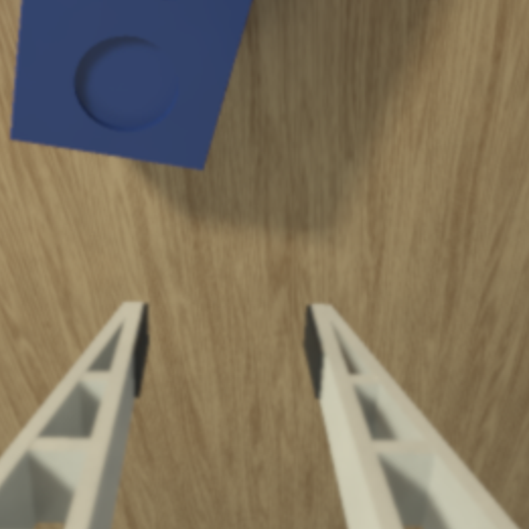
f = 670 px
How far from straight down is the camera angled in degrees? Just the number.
42
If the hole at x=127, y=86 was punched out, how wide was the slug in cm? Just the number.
4
